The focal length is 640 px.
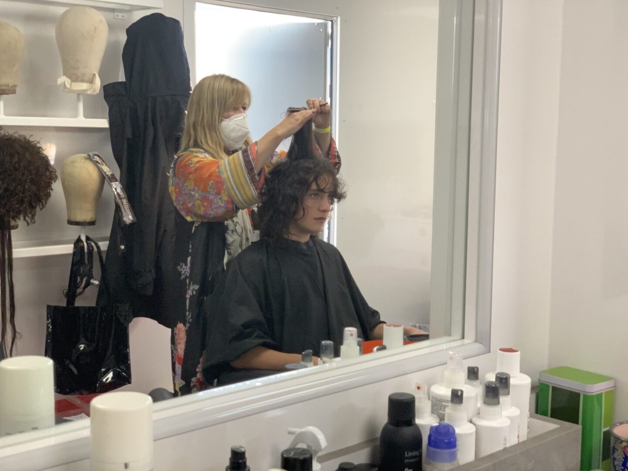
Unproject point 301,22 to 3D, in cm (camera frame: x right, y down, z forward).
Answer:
(-4, -59, 178)

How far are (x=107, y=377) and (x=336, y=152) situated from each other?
29.0 inches

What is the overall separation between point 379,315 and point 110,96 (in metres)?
0.91

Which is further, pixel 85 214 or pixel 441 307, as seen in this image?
pixel 85 214

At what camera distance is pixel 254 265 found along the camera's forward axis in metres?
1.29

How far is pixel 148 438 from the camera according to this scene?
2.02ft

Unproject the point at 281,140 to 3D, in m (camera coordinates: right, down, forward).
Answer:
(-0.06, -0.19, 1.28)

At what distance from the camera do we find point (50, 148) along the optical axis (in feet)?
5.14

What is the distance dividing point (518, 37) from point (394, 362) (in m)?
0.60

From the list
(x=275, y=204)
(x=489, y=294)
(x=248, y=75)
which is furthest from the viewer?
(x=248, y=75)

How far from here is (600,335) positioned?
3.74 ft

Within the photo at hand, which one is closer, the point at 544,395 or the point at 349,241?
the point at 544,395

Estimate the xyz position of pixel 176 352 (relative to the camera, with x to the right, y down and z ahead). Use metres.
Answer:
(-0.29, 0.25, 1.37)

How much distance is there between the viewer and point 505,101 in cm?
108

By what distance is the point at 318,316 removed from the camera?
4.30ft

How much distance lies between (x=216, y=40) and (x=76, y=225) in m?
0.59

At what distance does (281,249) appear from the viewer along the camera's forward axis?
1328 mm

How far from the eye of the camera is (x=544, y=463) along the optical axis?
909 millimetres

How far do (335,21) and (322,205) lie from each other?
2.33 ft

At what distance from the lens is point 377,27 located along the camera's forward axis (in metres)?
1.94

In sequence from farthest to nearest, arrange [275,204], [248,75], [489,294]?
[248,75]
[275,204]
[489,294]

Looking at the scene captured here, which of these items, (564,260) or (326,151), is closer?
(564,260)

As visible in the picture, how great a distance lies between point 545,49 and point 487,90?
7.3 inches
